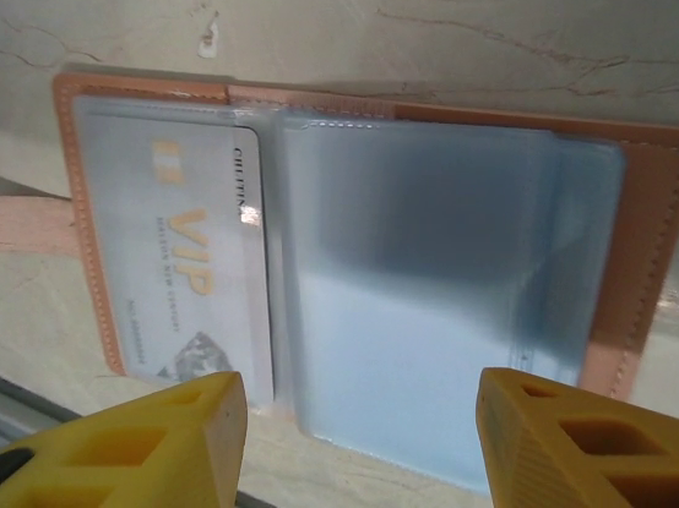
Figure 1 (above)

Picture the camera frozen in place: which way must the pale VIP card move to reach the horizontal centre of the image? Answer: Right
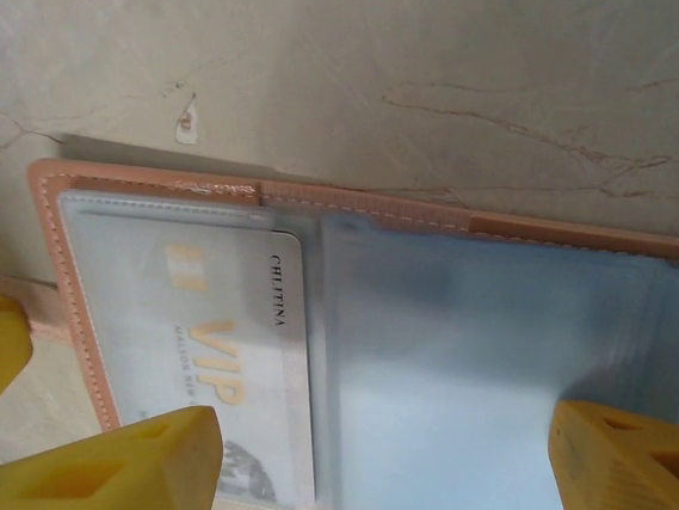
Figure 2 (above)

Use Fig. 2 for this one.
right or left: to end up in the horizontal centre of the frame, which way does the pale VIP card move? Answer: Right
